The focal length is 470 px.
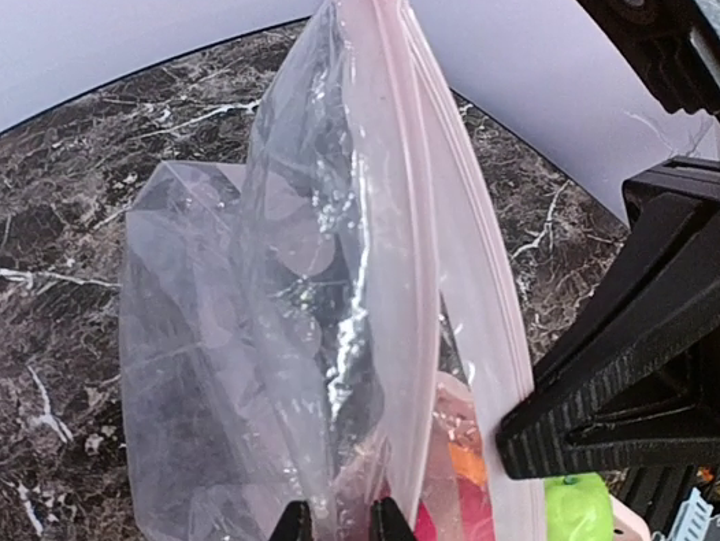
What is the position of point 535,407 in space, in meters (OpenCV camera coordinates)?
(0.039, 0.030, 0.095)

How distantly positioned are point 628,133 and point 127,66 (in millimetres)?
679

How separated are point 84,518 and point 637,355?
32.5cm

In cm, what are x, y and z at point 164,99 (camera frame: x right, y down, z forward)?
(-22.7, -20.2, 49.4)

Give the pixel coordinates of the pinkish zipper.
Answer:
(414, 199)

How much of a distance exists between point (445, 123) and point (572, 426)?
0.229 ft

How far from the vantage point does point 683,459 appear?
3.62 inches

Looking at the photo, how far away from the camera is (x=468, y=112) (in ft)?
2.028

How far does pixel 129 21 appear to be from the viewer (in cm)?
47.9

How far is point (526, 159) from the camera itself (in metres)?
0.587

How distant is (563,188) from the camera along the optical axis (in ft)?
1.875

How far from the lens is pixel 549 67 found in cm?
58.7

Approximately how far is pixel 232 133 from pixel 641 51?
45.6 centimetres

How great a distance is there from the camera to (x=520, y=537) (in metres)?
0.108

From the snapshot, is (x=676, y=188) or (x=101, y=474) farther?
(x=101, y=474)

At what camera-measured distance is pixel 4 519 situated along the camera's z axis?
0.224 m

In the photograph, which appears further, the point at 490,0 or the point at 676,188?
the point at 490,0

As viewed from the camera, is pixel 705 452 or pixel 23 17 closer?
pixel 705 452
